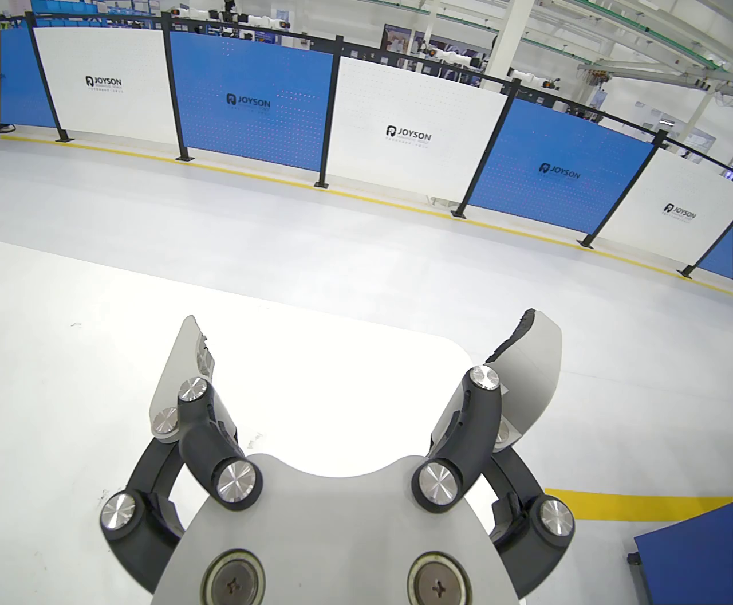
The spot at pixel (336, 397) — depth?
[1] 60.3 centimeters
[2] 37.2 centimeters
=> [2]
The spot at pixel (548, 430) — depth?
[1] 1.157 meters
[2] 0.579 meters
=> [1]
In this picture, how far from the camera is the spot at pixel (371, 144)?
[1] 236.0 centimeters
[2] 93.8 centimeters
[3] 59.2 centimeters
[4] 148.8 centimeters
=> [1]
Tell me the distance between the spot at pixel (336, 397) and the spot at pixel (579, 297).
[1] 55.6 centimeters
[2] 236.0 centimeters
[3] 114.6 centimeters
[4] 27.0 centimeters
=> [2]
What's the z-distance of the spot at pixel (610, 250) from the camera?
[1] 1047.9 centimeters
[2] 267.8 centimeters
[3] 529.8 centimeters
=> [2]
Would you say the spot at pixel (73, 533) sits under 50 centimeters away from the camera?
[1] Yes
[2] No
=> [1]
